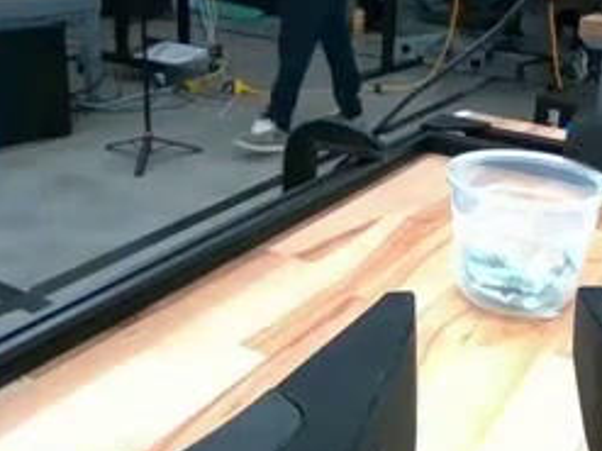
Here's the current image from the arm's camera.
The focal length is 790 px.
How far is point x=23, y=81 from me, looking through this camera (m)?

3.27

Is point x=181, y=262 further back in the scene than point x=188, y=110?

no

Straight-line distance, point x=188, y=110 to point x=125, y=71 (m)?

0.39

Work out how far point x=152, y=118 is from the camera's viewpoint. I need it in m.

3.82

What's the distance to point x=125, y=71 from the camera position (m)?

4.07

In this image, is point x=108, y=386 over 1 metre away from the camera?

no

